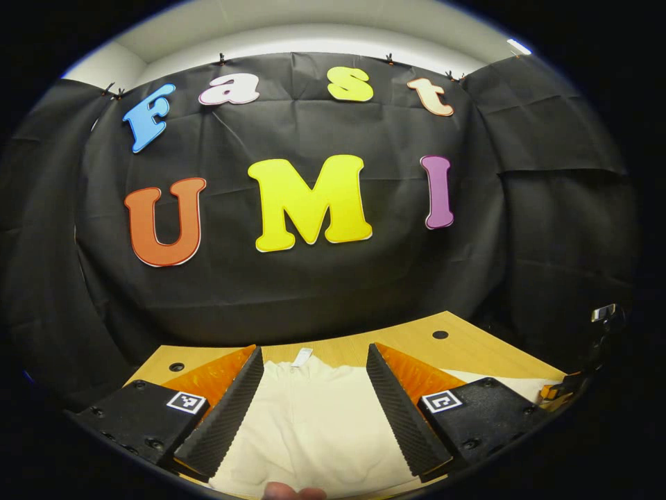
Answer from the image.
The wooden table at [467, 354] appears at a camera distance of 51.7cm.
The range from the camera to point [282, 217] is 62.1cm.
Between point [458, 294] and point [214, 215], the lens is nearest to point [214, 215].
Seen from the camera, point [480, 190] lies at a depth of 73.9cm.
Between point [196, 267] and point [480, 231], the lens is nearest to point [196, 267].
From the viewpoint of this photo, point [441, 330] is 67.8cm away.
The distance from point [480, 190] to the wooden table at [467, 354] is 69.8cm.
